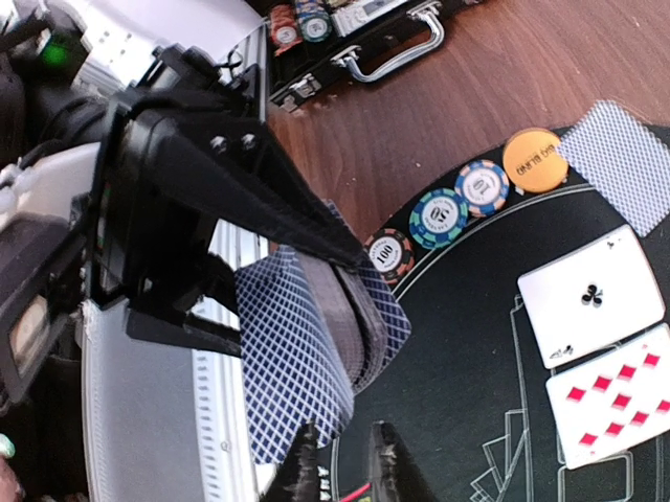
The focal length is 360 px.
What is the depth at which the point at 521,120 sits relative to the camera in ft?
0.780

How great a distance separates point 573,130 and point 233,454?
0.409 metres

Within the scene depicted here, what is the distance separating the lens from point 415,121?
11.54 inches

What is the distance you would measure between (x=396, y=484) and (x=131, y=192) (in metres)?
0.117

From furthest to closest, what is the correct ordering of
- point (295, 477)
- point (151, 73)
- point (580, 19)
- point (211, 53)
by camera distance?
point (211, 53), point (151, 73), point (580, 19), point (295, 477)

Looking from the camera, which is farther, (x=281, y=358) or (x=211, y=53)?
(x=211, y=53)

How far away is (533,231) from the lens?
21.3cm

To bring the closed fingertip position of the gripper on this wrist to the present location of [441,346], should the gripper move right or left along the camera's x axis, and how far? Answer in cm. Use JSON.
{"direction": "right", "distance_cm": 6.7}

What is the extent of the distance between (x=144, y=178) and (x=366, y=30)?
296 mm

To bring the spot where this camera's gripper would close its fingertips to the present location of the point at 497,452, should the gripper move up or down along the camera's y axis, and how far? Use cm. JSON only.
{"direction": "down", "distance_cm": 7.5}

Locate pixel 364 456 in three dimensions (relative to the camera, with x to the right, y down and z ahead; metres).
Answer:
(0.018, 0.155, 0.233)

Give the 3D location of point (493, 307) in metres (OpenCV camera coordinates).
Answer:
(0.100, 0.039, 0.215)

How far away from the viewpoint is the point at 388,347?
106 millimetres

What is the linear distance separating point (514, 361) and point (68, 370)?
118.9 cm

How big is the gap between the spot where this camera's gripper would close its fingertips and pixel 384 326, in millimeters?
36

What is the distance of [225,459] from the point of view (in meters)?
0.304

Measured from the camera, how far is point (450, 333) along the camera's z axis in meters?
0.227

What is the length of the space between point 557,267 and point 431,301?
9.0 cm

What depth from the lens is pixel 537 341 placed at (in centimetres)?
19.3

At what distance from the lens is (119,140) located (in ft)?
0.346

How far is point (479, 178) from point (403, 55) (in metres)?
0.159

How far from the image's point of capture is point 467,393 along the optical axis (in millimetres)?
209

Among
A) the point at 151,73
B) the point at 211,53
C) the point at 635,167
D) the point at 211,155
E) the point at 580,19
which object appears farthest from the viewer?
the point at 211,53

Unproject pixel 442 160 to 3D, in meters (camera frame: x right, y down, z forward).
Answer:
(0.081, -0.070, 0.269)

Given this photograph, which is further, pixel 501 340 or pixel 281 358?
pixel 501 340

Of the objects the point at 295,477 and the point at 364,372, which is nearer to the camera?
the point at 295,477

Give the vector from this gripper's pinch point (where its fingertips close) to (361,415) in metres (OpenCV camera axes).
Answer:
(0.014, 0.070, 0.153)
